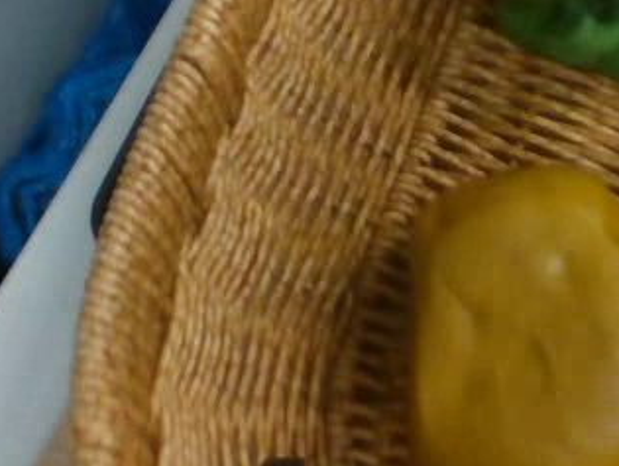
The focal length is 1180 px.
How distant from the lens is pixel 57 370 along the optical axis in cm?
32.6

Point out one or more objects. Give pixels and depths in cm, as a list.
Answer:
- yellow vegetable (537, 368): 24.3 cm

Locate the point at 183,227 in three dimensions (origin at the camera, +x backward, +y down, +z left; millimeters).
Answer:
(-260, -1, 27)

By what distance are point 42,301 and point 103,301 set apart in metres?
0.10

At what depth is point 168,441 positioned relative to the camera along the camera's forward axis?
255 mm

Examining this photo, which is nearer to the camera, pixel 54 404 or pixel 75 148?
pixel 54 404

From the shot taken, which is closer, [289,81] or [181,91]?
[181,91]

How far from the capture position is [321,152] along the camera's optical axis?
30.3 centimetres

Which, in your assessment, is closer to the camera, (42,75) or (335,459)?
(335,459)

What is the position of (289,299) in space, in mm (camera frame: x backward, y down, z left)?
(-293, 17, 5)

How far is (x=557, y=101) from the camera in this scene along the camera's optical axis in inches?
12.35

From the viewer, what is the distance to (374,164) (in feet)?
1.01

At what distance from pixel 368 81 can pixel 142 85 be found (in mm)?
77

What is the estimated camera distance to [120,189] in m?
0.25

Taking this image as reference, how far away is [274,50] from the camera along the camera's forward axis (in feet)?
0.93

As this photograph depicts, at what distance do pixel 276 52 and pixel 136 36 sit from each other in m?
0.36

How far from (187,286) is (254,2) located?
0.07 meters

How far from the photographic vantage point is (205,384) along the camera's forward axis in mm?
272
